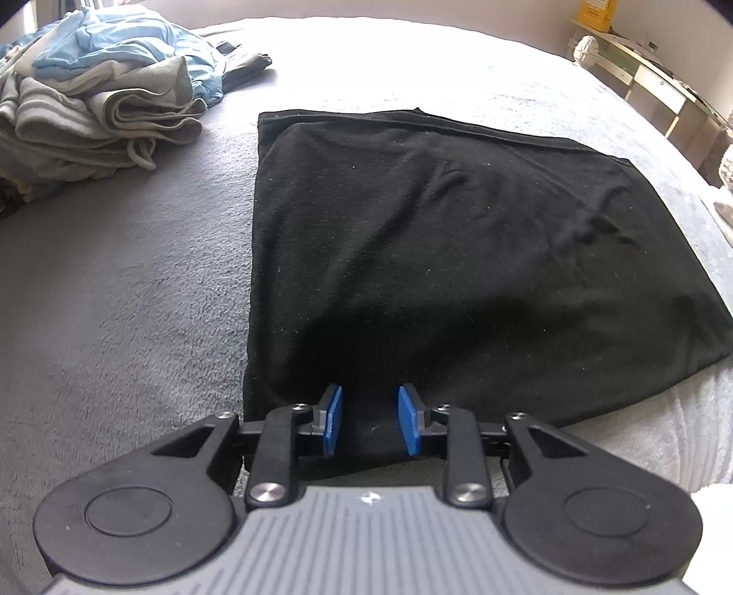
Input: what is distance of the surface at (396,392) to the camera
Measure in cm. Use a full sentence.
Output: The distance between the lens and the surface at (396,392) is 15.5 cm.
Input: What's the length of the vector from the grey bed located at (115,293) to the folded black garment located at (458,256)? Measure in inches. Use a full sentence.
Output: A straight line from the grey bed located at (115,293) to the folded black garment located at (458,256) would be 8.4 in long.
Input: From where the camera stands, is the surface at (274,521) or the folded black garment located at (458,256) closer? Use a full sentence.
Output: Between the surface at (274,521) and the folded black garment located at (458,256), the one more in the foreground is the surface at (274,521).
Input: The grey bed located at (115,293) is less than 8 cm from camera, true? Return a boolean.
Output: False
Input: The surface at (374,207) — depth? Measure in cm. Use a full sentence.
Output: From the viewpoint of this photo, the surface at (374,207) is 20.9 cm away.
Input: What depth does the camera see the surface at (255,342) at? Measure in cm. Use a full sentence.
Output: Looking through the camera, the surface at (255,342) is about 15.3 cm away.
